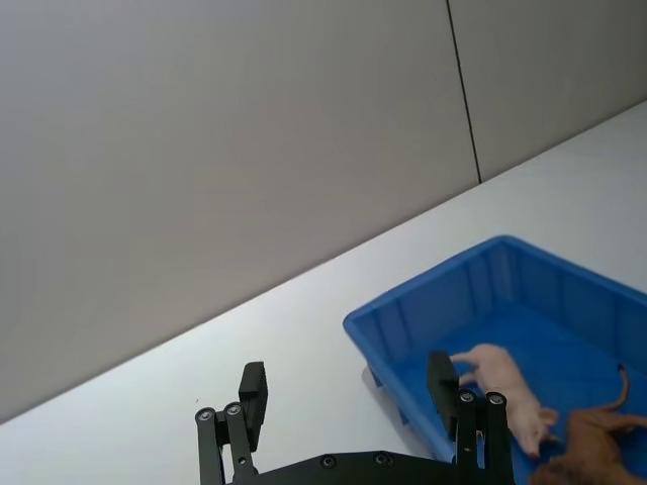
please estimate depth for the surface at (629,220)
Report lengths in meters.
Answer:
0.436 m
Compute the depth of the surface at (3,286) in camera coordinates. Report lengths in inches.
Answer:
17.2 in
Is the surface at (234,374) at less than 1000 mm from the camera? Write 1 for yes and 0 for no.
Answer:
1
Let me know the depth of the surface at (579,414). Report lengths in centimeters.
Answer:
25.1 cm
